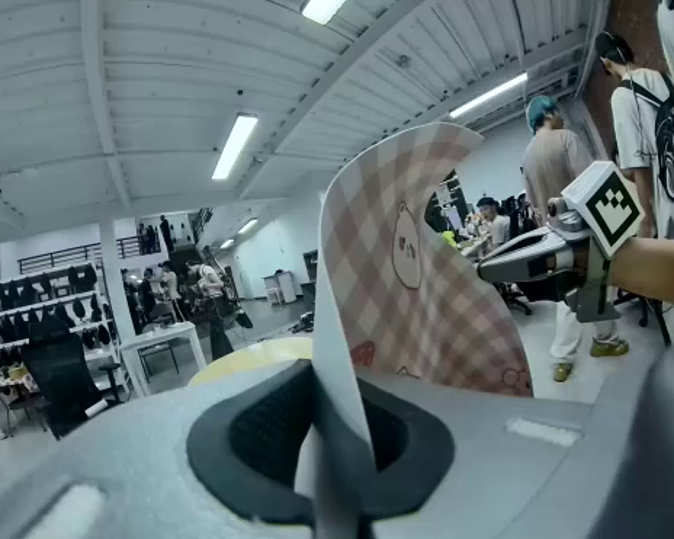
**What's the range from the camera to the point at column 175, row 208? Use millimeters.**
3184 millimeters.

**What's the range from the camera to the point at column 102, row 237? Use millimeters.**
2273 millimeters.

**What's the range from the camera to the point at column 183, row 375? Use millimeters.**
2480 millimeters.

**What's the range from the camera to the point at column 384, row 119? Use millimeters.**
2922 millimeters.

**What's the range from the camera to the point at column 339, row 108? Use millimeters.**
2393 millimeters.

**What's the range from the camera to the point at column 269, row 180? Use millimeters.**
3992 millimeters.

